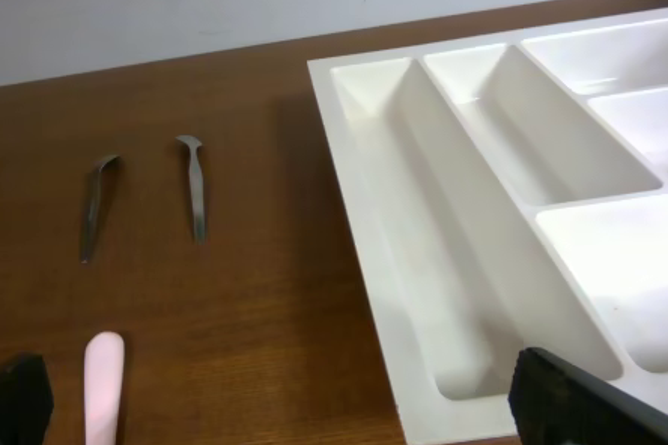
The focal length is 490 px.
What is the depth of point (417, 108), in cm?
40.5
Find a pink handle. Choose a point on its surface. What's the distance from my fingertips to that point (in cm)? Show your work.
Where the fingertips would meet: at (279, 376), depth: about 9.5 cm
Pink handle: at (103, 399), depth: about 25.3 cm
Forward = object depth - fingertip depth = 25.3 - 9.5 = 15.8 cm
Right of the fingertips: about -9.4 cm
Down from the fingertips: about 6.8 cm
Total distance = sqrt(forward^2 + right^2 + down^2) = sqrt(15.8^2 + (-9.4)^2 + 6.8^2) = 19.6 cm
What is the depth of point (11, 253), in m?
0.35
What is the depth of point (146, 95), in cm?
52.2
